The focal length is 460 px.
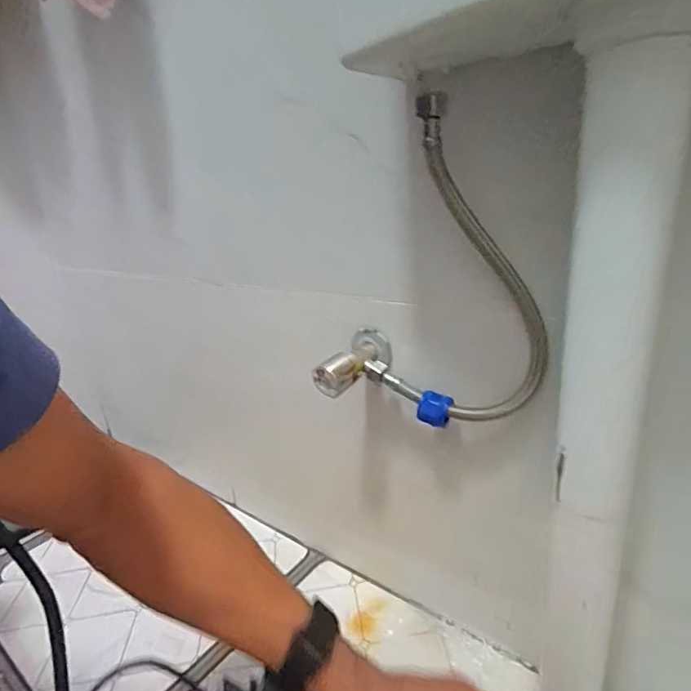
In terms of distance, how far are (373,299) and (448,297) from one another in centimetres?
8.6

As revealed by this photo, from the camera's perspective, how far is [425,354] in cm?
43.9

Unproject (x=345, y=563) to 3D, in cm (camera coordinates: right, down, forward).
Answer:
(0.1, 30.5, 62.7)

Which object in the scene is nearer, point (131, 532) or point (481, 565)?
point (131, 532)

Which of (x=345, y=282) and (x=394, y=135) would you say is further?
(x=345, y=282)

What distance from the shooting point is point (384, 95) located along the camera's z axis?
1.082 feet

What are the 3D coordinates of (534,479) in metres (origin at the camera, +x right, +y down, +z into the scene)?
(0.174, 0.122, 0.411)

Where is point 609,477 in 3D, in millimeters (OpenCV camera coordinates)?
(247, 123, 417)

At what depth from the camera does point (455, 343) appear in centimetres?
41.6

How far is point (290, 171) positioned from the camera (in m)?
0.495

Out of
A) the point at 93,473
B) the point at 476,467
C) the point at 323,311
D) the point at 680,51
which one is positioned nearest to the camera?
the point at 680,51

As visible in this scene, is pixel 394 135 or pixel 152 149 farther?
pixel 152 149

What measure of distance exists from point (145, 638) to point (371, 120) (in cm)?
62.3

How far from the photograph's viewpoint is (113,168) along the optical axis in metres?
0.652

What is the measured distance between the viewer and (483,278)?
0.370 m

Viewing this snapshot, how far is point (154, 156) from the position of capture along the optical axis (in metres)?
0.598

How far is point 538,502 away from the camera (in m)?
0.418

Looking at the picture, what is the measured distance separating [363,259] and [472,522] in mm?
306

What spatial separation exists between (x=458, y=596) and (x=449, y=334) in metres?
0.318

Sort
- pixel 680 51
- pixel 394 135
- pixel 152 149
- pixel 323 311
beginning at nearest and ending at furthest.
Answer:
pixel 680 51, pixel 394 135, pixel 323 311, pixel 152 149

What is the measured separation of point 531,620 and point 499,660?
0.071 meters

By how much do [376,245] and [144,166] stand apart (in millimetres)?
354

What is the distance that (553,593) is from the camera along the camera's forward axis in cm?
43.8
